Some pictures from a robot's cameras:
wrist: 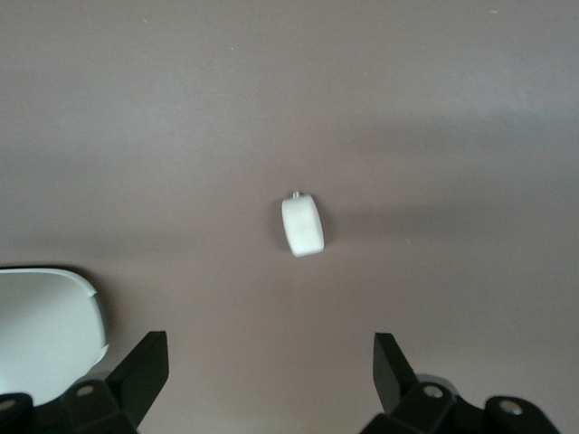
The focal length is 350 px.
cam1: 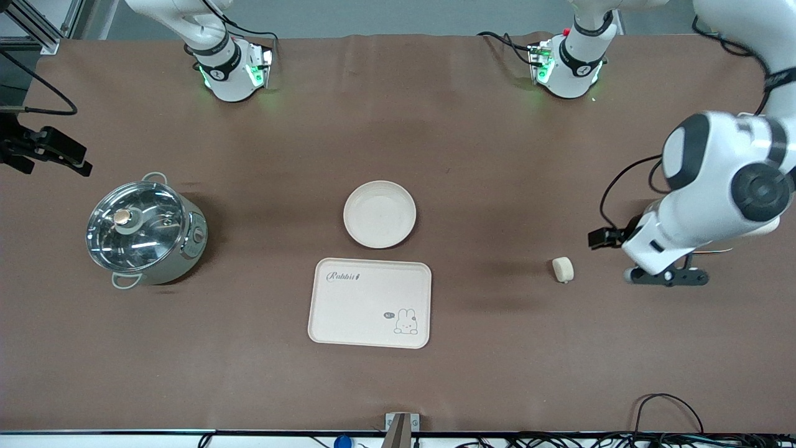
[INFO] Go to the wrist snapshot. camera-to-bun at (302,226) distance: 0.360 m.
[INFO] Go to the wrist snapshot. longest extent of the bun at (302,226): 0.070 m.
